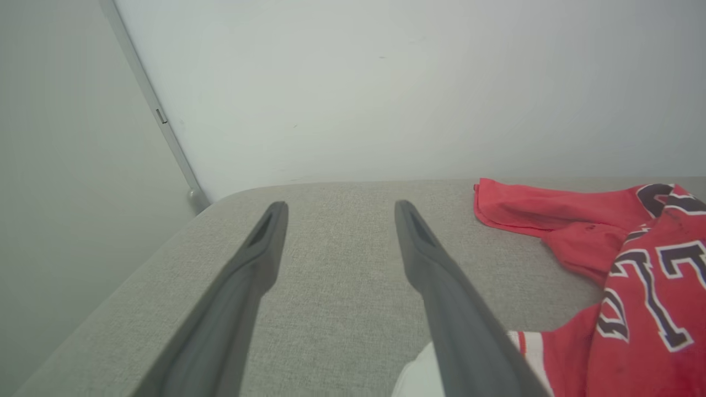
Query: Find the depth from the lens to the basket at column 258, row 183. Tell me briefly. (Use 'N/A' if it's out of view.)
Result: N/A
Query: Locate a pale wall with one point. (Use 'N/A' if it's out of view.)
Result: column 386, row 82
